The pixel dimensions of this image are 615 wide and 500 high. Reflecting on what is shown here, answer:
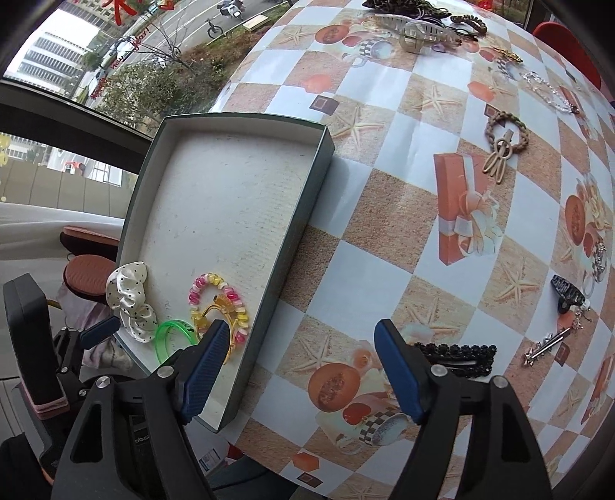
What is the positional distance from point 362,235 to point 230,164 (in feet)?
0.489

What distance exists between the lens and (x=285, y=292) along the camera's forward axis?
202 millimetres

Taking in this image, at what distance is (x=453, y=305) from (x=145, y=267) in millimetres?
332

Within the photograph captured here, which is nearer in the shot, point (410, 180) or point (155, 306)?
point (410, 180)

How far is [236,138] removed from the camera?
0.719 feet

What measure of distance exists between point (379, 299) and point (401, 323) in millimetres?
27

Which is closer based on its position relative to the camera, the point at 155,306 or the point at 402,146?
the point at 402,146

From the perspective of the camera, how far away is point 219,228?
8.64 inches

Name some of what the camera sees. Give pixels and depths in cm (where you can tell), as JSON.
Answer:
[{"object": "braided hair tie", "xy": [507, 134]}, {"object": "black hair clip", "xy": [457, 355], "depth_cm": 14.7}, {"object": "tray wall", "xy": [307, 215], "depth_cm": 18.8}, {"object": "silver pin", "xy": [545, 346]}, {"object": "checkered tablecloth", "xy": [384, 269], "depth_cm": 17.8}]

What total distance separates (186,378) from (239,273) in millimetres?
146

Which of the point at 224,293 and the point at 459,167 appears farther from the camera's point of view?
the point at 224,293

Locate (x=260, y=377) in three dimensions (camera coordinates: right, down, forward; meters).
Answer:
(-0.040, 0.111, 0.208)

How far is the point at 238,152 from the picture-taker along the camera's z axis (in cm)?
21.7

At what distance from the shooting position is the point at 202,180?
0.230 m

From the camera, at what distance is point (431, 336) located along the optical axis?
0.534 feet

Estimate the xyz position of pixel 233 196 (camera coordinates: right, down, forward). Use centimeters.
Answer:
(-6.5, -6.4, 21.6)

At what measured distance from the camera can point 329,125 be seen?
0.637 feet

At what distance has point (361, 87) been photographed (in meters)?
0.185
